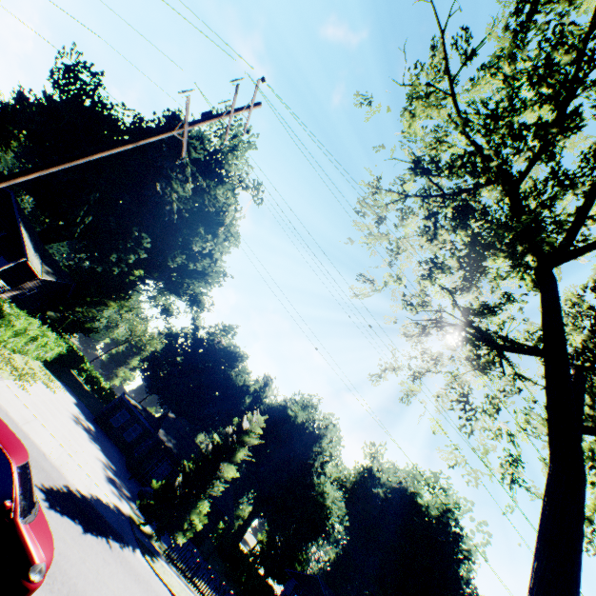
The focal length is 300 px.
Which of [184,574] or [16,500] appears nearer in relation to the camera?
[16,500]

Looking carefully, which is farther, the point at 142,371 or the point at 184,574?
the point at 142,371

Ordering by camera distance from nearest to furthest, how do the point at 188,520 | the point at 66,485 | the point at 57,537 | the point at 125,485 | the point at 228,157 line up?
the point at 57,537, the point at 66,485, the point at 188,520, the point at 125,485, the point at 228,157

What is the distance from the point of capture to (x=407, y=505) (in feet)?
198

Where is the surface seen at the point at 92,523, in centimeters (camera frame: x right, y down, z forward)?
(-817, 896, 1211)

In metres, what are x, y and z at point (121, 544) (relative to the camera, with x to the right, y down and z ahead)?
(-7.59, 10.57, 13.07)

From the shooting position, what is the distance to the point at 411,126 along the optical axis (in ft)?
43.8

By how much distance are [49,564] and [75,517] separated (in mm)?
6614

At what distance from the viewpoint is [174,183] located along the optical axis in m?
31.8

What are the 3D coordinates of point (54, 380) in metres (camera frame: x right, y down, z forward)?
(-22.21, 7.52, 27.78)

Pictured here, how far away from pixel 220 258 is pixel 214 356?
17924 mm

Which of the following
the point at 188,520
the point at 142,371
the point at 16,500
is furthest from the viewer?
the point at 142,371

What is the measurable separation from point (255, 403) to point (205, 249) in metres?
24.1

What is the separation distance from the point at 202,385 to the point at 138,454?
25.5m

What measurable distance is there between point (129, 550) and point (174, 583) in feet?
12.4

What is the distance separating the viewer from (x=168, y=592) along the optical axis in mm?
13667

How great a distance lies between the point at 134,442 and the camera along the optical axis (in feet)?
105

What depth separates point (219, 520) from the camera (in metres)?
29.6

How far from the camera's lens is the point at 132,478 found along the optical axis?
2615 centimetres

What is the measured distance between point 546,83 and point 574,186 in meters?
3.22

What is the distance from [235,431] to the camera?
20.7m

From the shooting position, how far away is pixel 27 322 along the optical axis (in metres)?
19.5

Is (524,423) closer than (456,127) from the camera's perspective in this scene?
No
